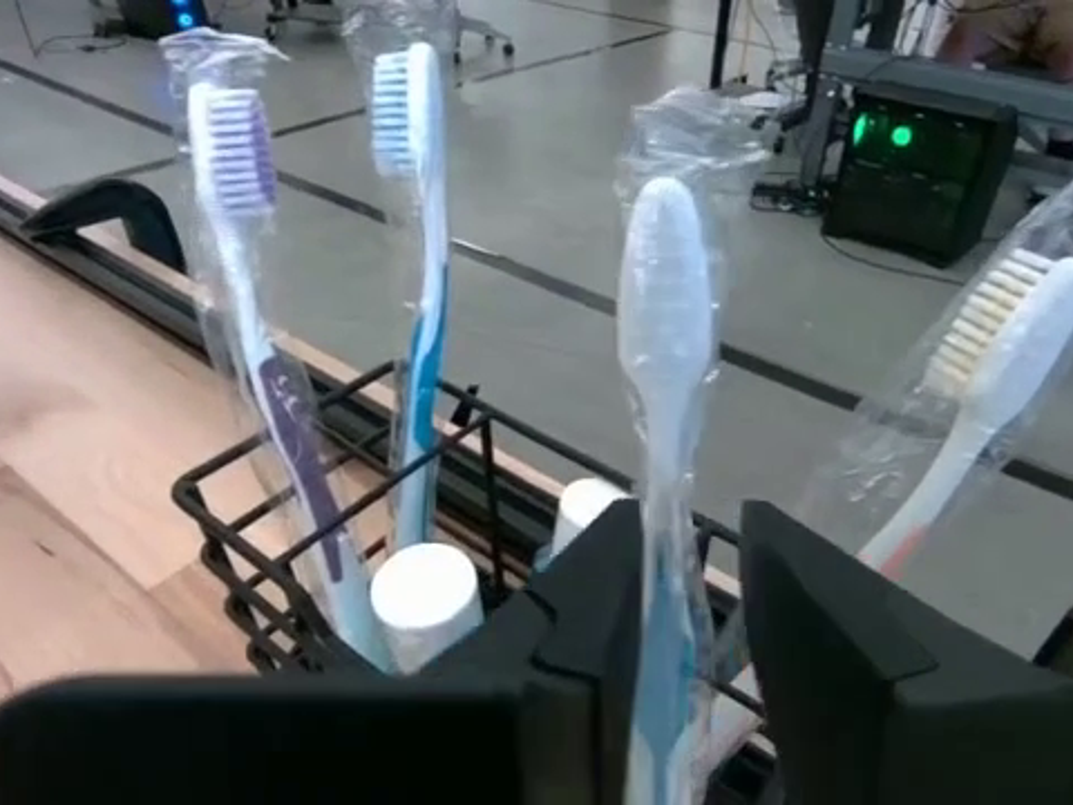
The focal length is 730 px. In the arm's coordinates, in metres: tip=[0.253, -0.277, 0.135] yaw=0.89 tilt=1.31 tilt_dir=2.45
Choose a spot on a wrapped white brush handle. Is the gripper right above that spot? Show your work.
Wrapped white brush handle: pixel (662, 425)
Spot straight below the gripper: (685, 568)
Offset right in the image ≈ -0.004 m
Offset up in the image ≈ 0.012 m
Image right, in the arm's axes = (cos(yaw), sin(yaw)) = (cos(0.89), sin(0.89)) = (0.629, 0.777)
Image up, in the arm's axes = (-sin(yaw), cos(yaw)) = (-0.777, 0.629)
Move = offset right × image right + offset up × image up = -0.004 × (0.629, 0.777) + 0.012 × (-0.777, 0.629) = (-0.012, 0.004) m
Goal = tip + move = (0.253, -0.277) + (-0.012, 0.004) = (0.241, -0.273) m
Distance to move = √((-0.012)² + 0.004²) = 0.013 m
Lined up (within 0.02 m)? 0.013 < 0.02, so yes
